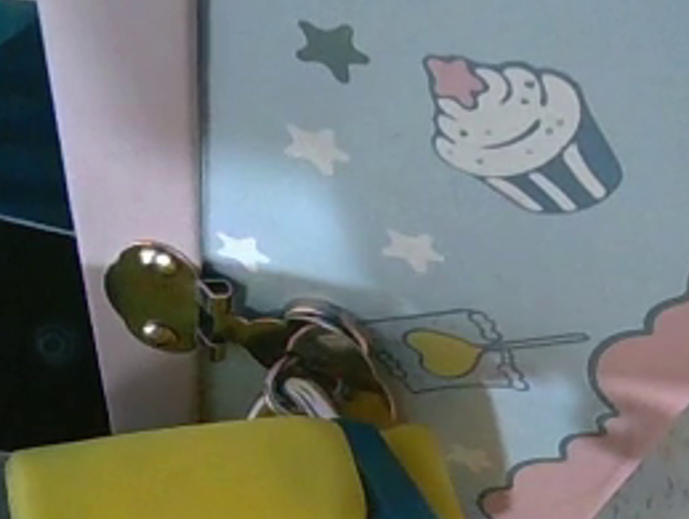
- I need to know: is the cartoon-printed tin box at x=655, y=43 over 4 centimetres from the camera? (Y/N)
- Y
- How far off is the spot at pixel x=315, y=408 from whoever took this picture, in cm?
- That's 12.7 centimetres.
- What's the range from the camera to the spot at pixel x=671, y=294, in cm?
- 9.4 centimetres or so.
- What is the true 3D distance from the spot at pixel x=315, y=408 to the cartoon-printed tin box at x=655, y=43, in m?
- I get 0.066 metres.
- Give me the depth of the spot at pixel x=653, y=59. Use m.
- 0.079 metres, roughly.
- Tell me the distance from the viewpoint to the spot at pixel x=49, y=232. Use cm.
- 19.6 centimetres, roughly.
